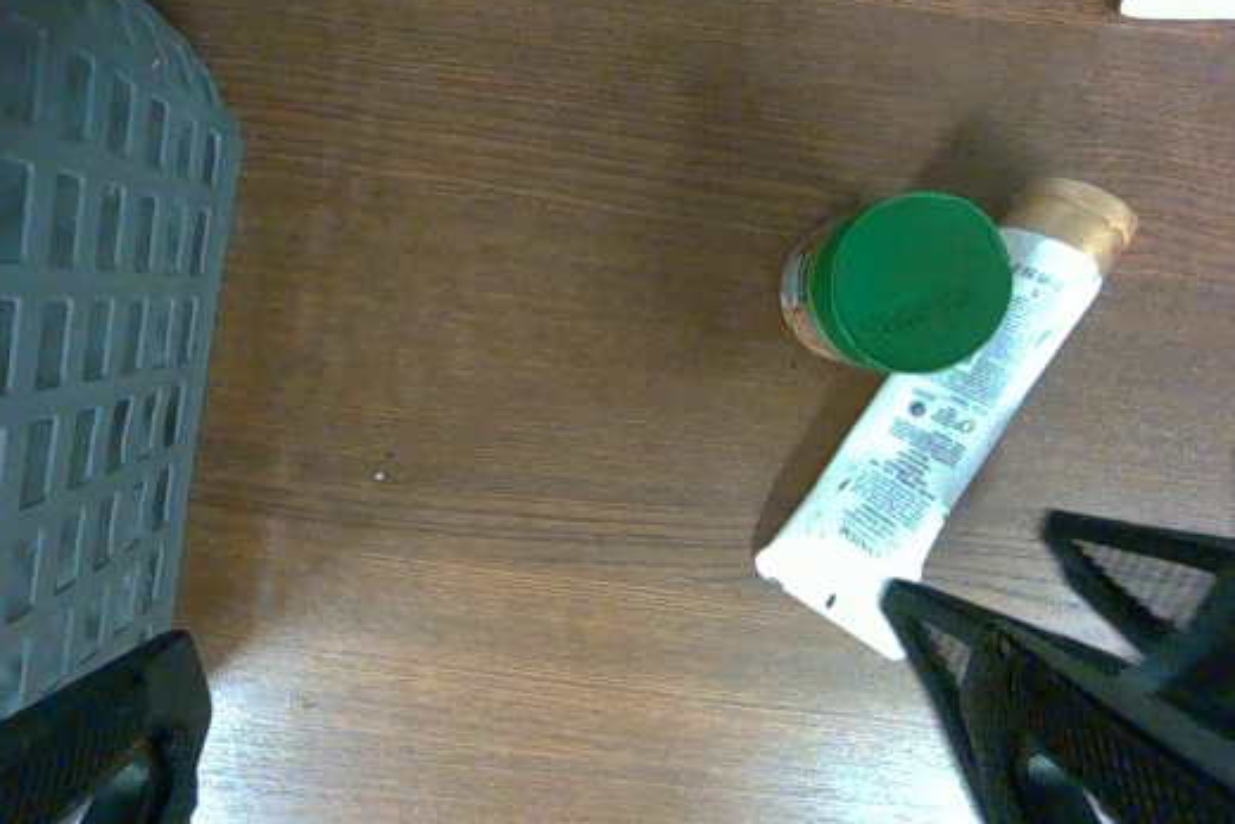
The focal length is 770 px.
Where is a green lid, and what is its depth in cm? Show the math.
Location: (913, 267)
Edges: (818, 316), (1005, 254)
Size in pixels = √((1005 − 818)² + (316 − 254)²) = 197 px
Physical size ≈ 6.9 cm
Distance = focal length × physical size / size in pixels = 770 × 6.9 / 197 = 27.0 cm
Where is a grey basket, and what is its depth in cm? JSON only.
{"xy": [36, 138], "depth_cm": 20.9}
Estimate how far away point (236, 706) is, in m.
0.39
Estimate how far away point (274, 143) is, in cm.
35.9
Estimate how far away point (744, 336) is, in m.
0.36
